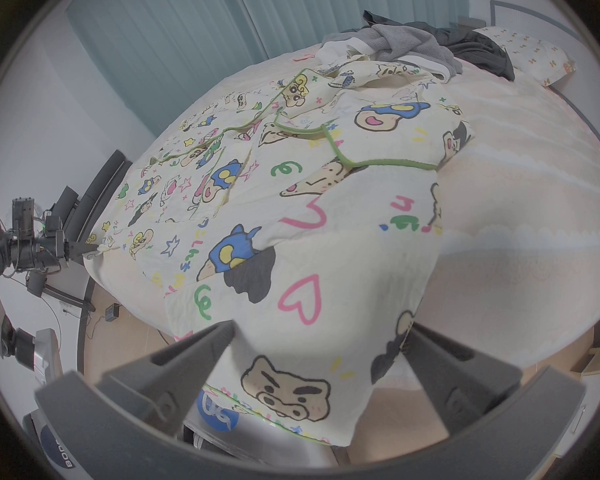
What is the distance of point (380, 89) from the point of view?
0.149 meters

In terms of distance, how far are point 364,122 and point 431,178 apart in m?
0.052

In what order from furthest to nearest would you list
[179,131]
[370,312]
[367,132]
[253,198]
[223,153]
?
[179,131] → [223,153] → [253,198] → [367,132] → [370,312]

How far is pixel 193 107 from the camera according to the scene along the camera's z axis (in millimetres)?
601

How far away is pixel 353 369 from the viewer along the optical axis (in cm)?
6.1

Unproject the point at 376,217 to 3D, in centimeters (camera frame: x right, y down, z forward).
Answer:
(3.3, -0.9, 6.9)

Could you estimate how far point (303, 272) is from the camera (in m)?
0.073

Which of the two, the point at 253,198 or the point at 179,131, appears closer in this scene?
the point at 253,198

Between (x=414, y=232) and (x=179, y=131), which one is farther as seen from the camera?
(x=179, y=131)

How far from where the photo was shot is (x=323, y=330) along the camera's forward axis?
66mm

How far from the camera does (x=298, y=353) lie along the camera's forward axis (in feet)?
0.222

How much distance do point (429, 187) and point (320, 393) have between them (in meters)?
0.113

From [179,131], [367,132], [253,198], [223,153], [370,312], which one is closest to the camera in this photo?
[370,312]

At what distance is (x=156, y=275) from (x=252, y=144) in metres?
0.145

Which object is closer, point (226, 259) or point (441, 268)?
point (441, 268)

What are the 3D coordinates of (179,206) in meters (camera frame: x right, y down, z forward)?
(-0.125, -0.034, 0.153)

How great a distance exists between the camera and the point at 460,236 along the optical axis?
0.221 feet

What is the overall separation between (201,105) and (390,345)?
0.882m

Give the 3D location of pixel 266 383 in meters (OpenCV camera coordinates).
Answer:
(-0.017, 0.072, 0.070)

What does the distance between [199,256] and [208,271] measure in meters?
0.017

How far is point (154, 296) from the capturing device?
12.5 centimetres

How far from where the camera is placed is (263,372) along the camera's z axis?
0.071 m

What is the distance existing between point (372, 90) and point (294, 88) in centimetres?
9.6
